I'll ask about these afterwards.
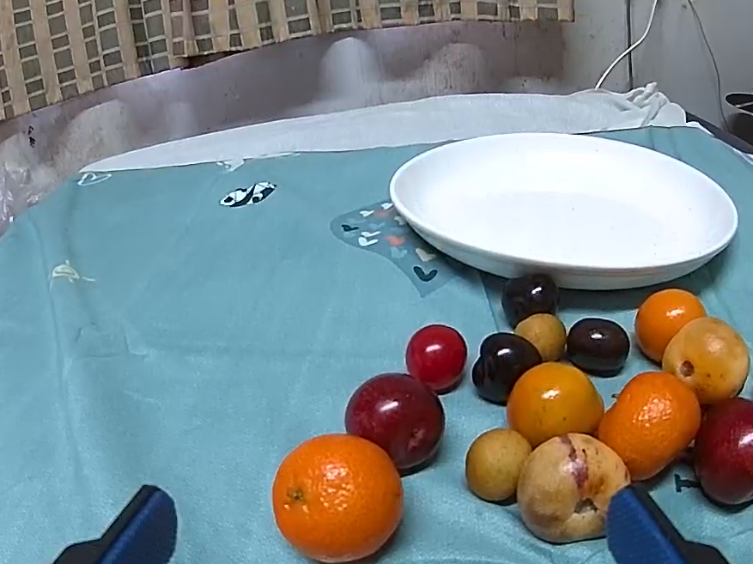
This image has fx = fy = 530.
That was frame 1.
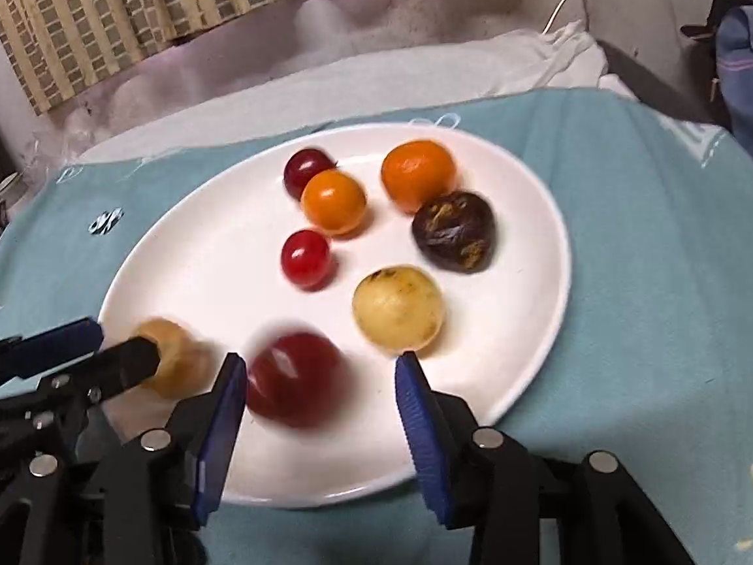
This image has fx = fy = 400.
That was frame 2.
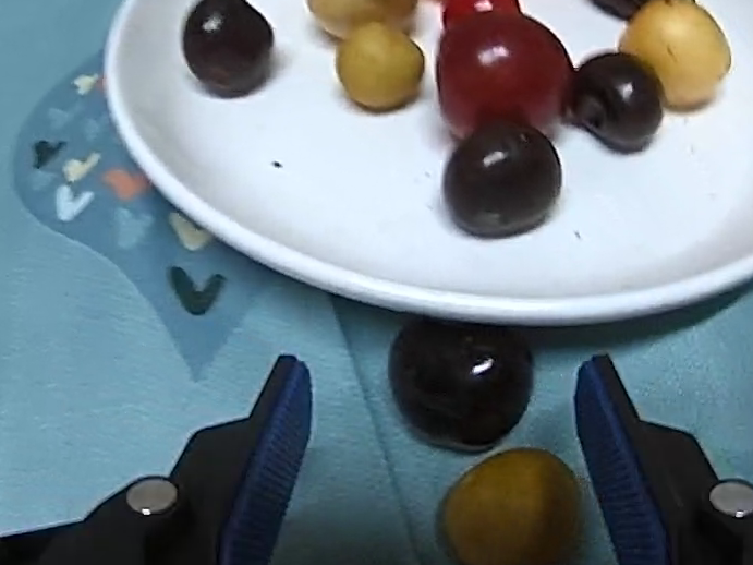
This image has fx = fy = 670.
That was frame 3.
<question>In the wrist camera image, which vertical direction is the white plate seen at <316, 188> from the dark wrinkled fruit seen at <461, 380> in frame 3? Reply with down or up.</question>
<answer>up</answer>
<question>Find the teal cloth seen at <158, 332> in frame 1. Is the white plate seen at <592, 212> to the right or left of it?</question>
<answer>right</answer>
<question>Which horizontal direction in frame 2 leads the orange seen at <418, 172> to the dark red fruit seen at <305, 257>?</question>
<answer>left</answer>
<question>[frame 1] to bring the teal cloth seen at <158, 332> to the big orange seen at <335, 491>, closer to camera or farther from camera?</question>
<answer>closer</answer>
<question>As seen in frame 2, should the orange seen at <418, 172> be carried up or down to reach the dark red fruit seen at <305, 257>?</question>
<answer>down</answer>
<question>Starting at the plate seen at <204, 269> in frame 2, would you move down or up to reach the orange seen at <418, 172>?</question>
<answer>up</answer>
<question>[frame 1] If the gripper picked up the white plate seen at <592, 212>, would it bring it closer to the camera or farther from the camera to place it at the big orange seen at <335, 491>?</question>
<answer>closer</answer>
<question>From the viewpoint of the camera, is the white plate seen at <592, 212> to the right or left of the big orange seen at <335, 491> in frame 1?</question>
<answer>right</answer>
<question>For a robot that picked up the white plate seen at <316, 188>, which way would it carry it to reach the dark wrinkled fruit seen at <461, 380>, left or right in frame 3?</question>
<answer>right</answer>
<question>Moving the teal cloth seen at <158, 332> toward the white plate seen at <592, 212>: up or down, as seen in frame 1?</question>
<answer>up</answer>
